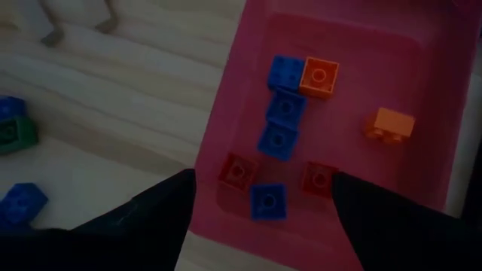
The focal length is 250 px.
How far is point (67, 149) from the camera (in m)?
0.29
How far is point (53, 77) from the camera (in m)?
0.31
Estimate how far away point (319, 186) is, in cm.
22.9
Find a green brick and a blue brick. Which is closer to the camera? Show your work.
Green brick: pixel (19, 138), depth ≈ 27.9 cm
Blue brick: pixel (268, 194), depth ≈ 23.3 cm
Comparison: 23.3 < 27.9
Closer: blue brick
